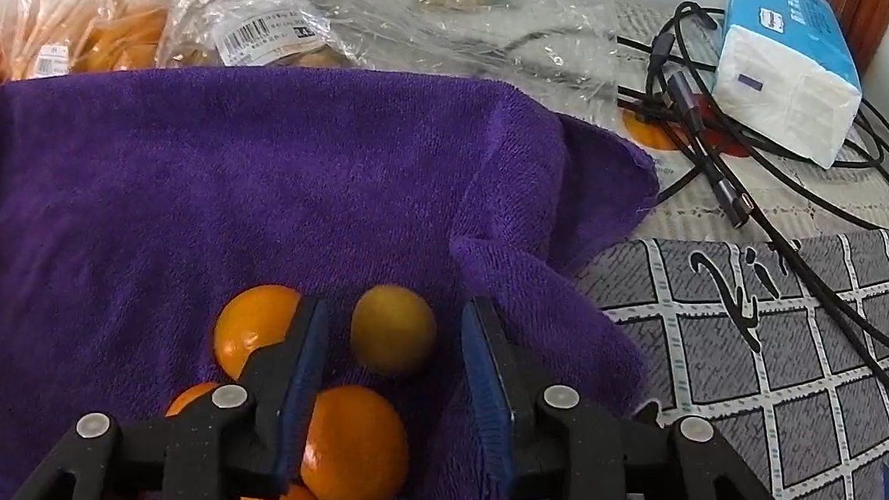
**Question:** I'm wondering whether the dull yellow-brown round fruit at (392, 319) is less wide than 50 mm.
a) No b) Yes
**Answer:** b

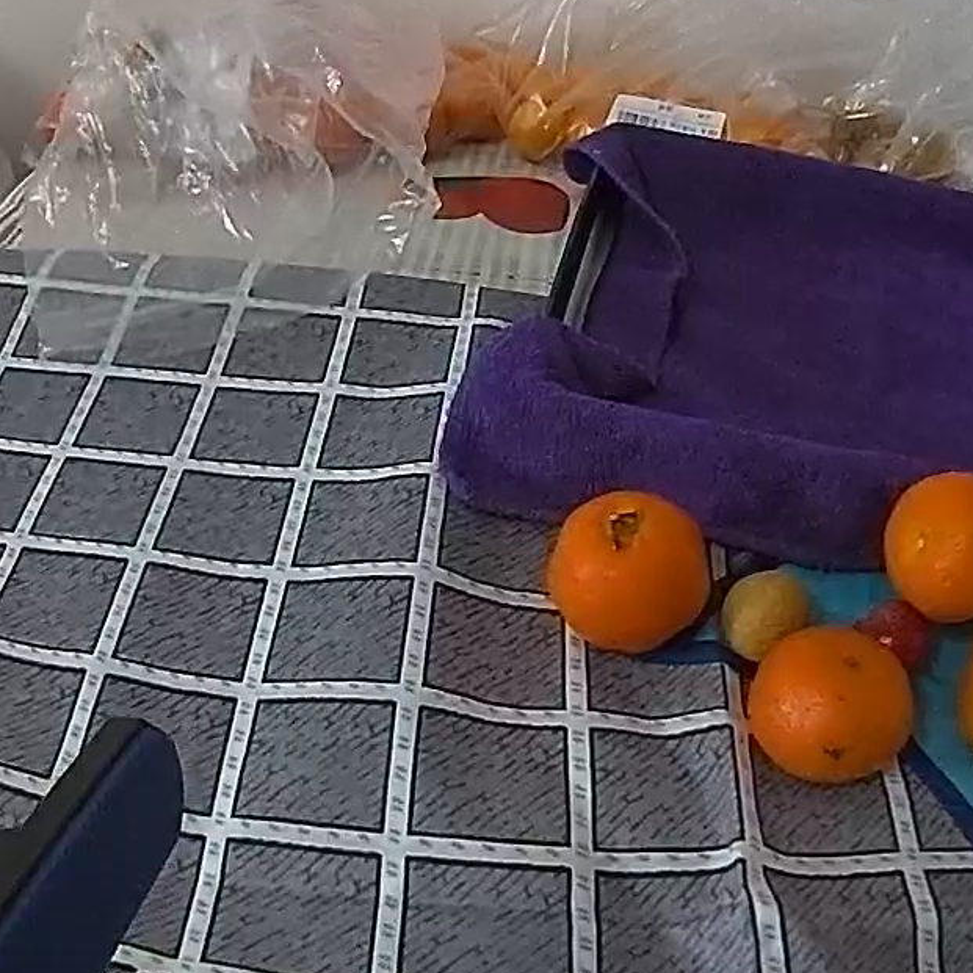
**Question:** I'm wondering whether the large orange at (622, 577) is less wide than 80 mm.
a) No b) Yes
**Answer:** b

